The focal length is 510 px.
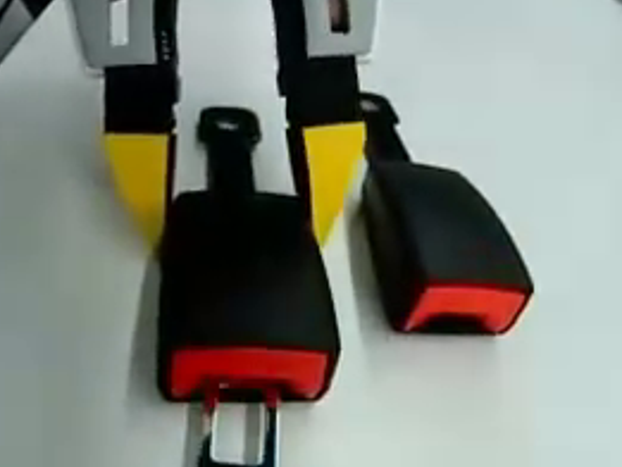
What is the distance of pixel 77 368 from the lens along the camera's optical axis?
14.6 centimetres

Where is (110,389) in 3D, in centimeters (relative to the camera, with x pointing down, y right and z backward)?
(4.8, -6.2, -14.4)

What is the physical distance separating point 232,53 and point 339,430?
0.798 ft

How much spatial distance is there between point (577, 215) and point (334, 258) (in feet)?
0.537

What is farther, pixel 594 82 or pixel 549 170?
pixel 594 82

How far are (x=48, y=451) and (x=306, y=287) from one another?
9.3 centimetres

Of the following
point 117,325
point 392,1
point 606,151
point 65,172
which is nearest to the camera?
point 117,325

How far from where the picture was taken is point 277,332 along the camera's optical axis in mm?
136

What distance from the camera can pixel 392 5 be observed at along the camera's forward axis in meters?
0.439

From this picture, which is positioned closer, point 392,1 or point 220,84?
point 220,84

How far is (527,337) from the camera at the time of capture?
195 mm

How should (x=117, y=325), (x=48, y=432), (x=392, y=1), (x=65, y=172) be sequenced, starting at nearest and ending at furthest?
(x=48, y=432) → (x=117, y=325) → (x=65, y=172) → (x=392, y=1)

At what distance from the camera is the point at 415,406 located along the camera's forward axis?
16.2cm

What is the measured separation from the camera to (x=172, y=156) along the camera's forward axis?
0.172 meters

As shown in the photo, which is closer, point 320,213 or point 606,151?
point 320,213

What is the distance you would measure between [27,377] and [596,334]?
0.236 metres

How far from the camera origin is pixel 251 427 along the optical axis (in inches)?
5.60

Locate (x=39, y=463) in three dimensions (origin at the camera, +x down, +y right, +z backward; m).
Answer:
(0.066, -0.079, -0.122)

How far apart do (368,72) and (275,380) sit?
24.0 cm

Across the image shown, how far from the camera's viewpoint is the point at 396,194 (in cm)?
19.4

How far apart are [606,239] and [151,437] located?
0.858 ft

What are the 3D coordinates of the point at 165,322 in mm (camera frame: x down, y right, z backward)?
(25, -41, -138)

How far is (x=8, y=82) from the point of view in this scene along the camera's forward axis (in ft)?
0.850
